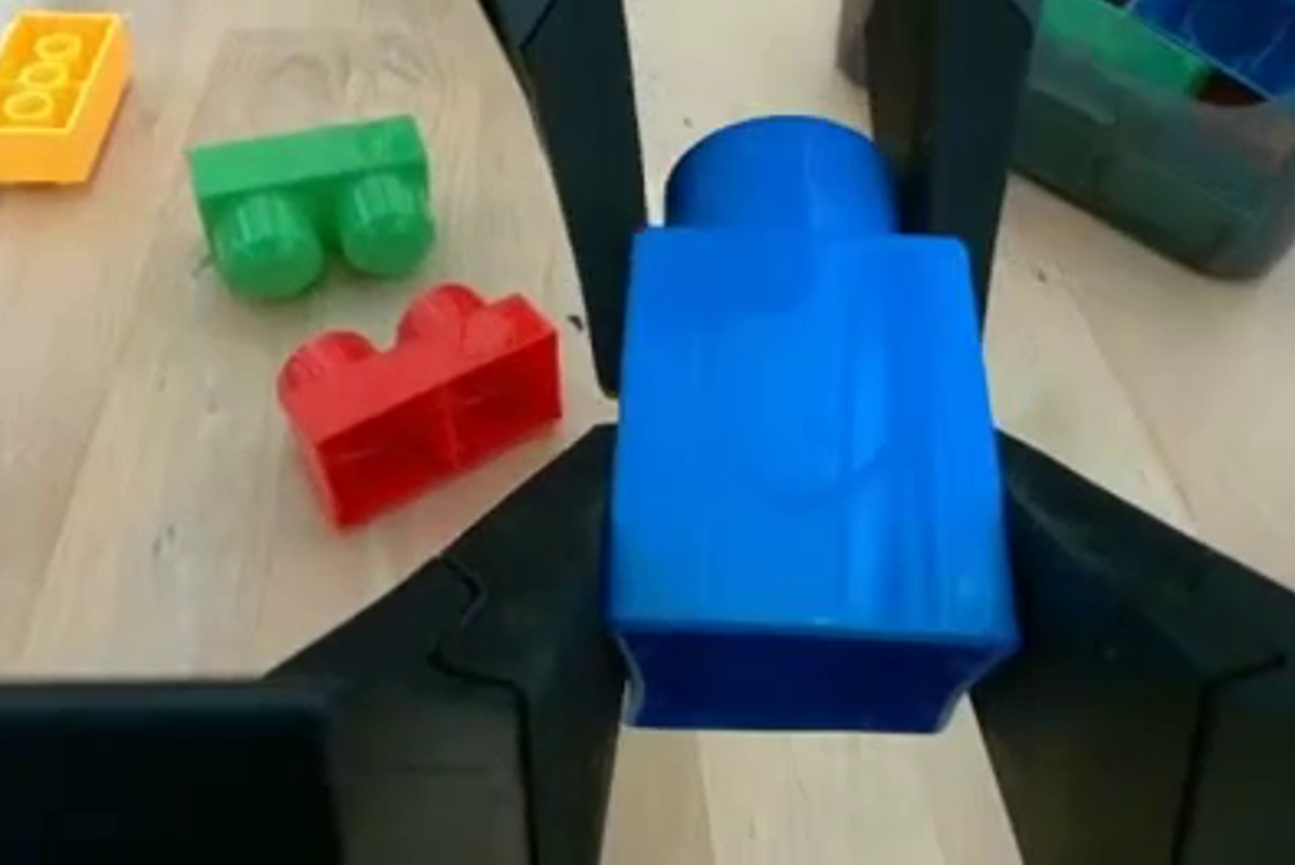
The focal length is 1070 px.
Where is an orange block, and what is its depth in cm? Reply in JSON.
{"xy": [37, 110], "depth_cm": 31.7}
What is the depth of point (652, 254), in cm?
9.8
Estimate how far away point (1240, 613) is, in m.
0.06
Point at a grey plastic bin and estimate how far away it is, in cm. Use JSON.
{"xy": [1207, 175], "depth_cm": 33.7}
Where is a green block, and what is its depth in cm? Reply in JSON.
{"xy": [310, 195], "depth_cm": 29.1}
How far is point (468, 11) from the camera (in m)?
0.42
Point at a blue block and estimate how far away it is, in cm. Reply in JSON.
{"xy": [806, 587], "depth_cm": 7.9}
